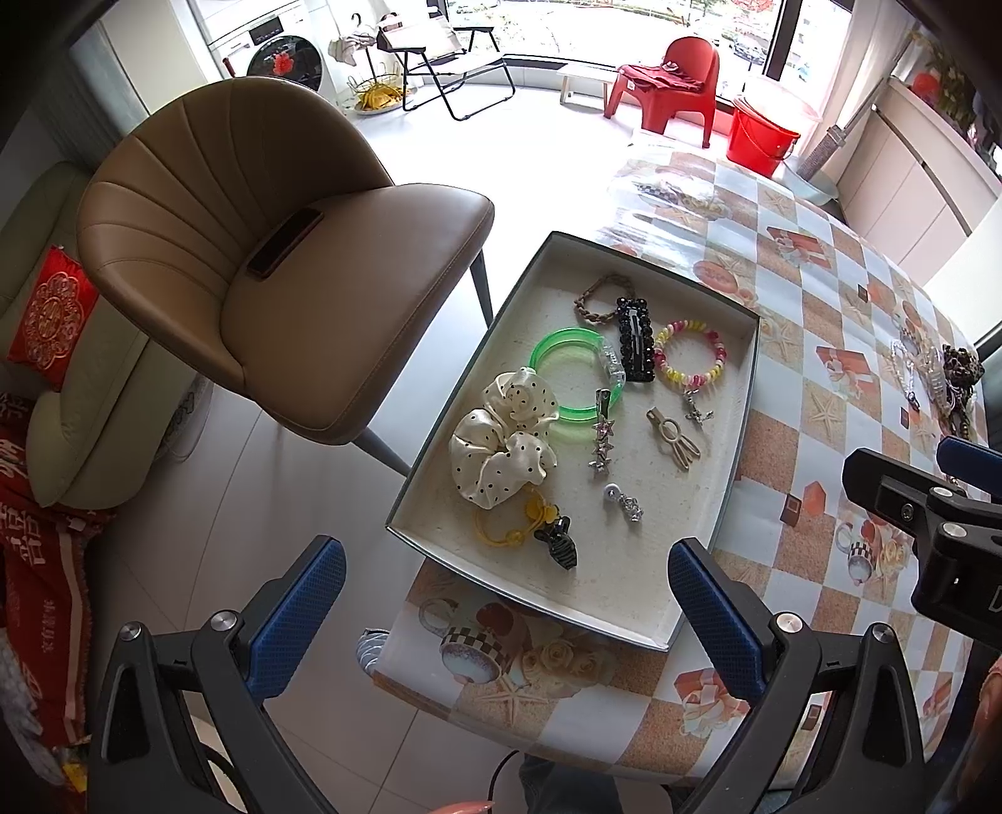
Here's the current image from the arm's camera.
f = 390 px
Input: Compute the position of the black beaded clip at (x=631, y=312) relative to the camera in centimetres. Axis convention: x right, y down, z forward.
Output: [10.8, -10.0, 31.1]
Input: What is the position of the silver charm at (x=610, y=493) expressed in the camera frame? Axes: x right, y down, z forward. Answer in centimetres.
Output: [7.6, 4.7, 27.0]
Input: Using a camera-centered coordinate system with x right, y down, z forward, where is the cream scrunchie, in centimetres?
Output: [-1.1, 2.6, 25.2]
